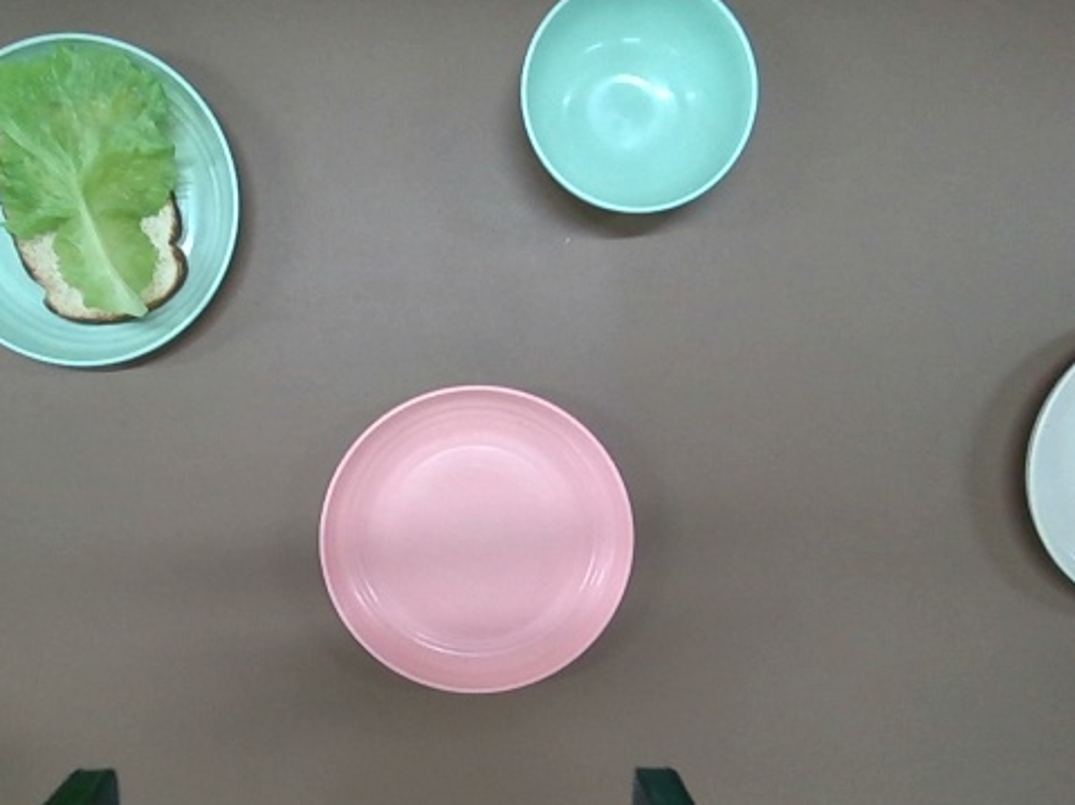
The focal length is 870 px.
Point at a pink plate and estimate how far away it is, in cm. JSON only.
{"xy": [479, 539], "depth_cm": 56.9}
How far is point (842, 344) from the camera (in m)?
0.56
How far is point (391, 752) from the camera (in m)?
0.59
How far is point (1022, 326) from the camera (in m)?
0.55
